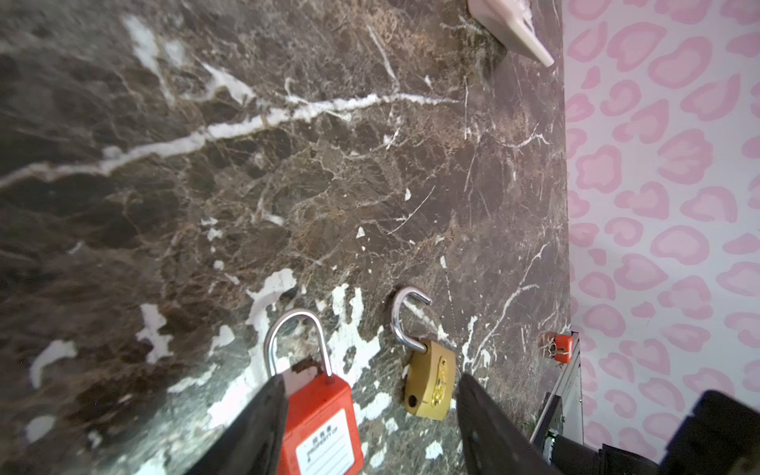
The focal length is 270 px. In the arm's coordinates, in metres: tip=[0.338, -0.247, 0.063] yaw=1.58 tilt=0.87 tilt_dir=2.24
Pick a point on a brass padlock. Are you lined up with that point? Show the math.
Brass padlock: pixel (428, 393)
Where the gripper would land if lowered vertically: (292, 347)
Offset right in the image ~ 0.094 m
Offset up in the image ~ -0.048 m
Image right, in the arm's axes = (cos(yaw), sin(yaw)) = (cos(1.58), sin(1.58)) = (-0.009, 1.000)
Image up, in the arm's axes = (-sin(yaw), cos(yaw)) = (-1.000, -0.009)
Move = offset right * image right + offset up * image up = 0.094 * (-0.009, 1.000) + (-0.048) * (-1.000, -0.009) = (0.047, 0.094) m
Target = tip + move = (0.338, -0.247) + (0.047, 0.094) = (0.385, -0.153) m
Length of the move = sqrt(0.047**2 + 0.094**2) = 0.105 m
Lined up (within 0.02 m)? 0.105 >= 0.02, so no
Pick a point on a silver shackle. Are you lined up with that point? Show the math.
Silver shackle: pixel (297, 312)
Where the gripper would land if lowered vertically: (292, 347)
Offset right in the image ~ -0.005 m
Offset up in the image ~ 0.019 m
Image right, in the arm's axes = (cos(yaw), sin(yaw)) = (cos(1.58), sin(1.58)) = (-0.009, 1.000)
Image up, in the arm's axes = (-sin(yaw), cos(yaw)) = (-1.000, -0.009)
Move = offset right * image right + offset up * image up = -0.005 * (-0.009, 1.000) + 0.019 * (-1.000, -0.009) = (-0.019, -0.005) m
Target = tip + move = (0.338, -0.247) + (-0.019, -0.005) = (0.319, -0.252) m
Length of the move = sqrt((-0.019)**2 + (-0.005)**2) = 0.01965 m
Lined up (within 0.02 m)? 0.01965 < 0.02, so yes
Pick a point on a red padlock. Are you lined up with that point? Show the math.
Red padlock: pixel (320, 439)
Where the gripper would land if lowered vertically: (292, 347)
Offset right in the image ~ 0.004 m
Offset up in the image ~ -0.035 m
Image right, in the arm's axes = (cos(yaw), sin(yaw)) = (cos(1.58), sin(1.58)) = (-0.009, 1.000)
Image up, in the arm's axes = (-sin(yaw), cos(yaw)) = (-1.000, -0.009)
Move = offset right * image right + offset up * image up = 0.004 * (-0.009, 1.000) + (-0.035) * (-1.000, -0.009) = (0.035, 0.004) m
Target = tip + move = (0.338, -0.247) + (0.035, 0.004) = (0.373, -0.243) m
Length of the move = sqrt(0.035**2 + 0.004**2) = 0.035 m
Lined up (within 0.02 m)? 0.035 >= 0.02, so no
